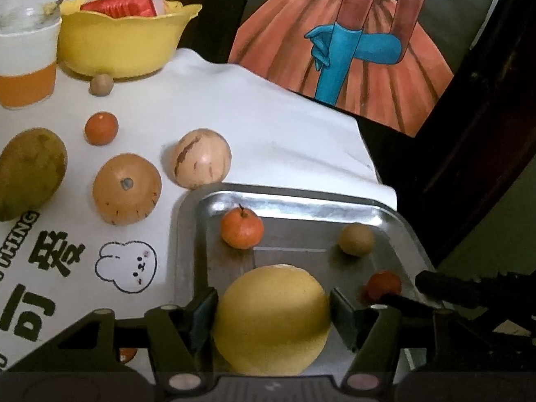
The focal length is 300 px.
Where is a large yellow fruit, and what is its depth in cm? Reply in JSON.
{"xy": [271, 319], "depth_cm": 11.9}
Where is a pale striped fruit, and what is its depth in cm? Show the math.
Pixel: (200, 158)
Opposite edges: (170, 166), (230, 149)
Span in pixels = √((230 - 170)² + (166 - 149)²) = 62 px
True span ≈ 4.9 cm
Depth = focal length × true span / span in pixels = 300 × 4.9 / 62 = 23.7 cm
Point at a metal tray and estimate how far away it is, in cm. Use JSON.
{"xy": [304, 204], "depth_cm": 25.2}
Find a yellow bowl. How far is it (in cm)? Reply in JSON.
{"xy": [120, 44], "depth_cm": 27.2}
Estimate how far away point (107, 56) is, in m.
0.279
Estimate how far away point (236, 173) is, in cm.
27.3
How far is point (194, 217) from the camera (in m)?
0.207
